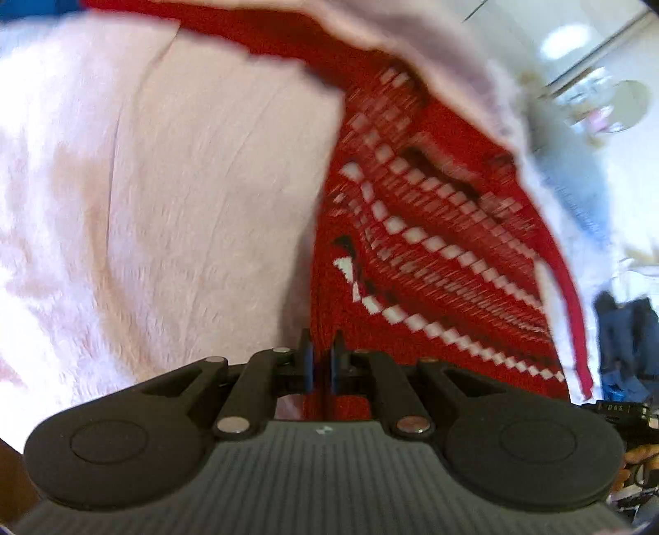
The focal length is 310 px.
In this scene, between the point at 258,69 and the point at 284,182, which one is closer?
the point at 284,182

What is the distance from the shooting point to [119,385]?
12.3 cm

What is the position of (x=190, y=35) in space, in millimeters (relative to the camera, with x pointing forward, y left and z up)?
(243, 140, 249)

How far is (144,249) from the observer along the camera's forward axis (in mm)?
154

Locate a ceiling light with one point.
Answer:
[564,41]

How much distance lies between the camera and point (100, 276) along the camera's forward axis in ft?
0.445

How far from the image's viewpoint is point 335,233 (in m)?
0.216

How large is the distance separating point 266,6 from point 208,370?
46.3 cm

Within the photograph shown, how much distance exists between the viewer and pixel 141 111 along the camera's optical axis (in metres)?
0.184

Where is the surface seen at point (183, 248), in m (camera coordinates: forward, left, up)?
(0.166, 0.079, 0.010)

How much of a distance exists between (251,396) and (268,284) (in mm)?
116

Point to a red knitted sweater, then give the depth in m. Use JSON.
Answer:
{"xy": [433, 231], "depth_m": 0.284}

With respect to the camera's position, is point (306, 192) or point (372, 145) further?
point (372, 145)

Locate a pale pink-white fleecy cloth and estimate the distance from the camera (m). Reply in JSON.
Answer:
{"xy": [157, 198], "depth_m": 0.168}

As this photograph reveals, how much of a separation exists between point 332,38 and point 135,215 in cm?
35.8

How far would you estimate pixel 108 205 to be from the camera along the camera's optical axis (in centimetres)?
15.0

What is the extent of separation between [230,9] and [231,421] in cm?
44.4

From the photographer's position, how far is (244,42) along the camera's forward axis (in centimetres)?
27.4

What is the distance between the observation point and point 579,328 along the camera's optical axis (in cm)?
41.2

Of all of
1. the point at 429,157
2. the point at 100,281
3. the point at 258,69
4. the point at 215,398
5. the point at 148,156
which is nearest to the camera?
the point at 215,398
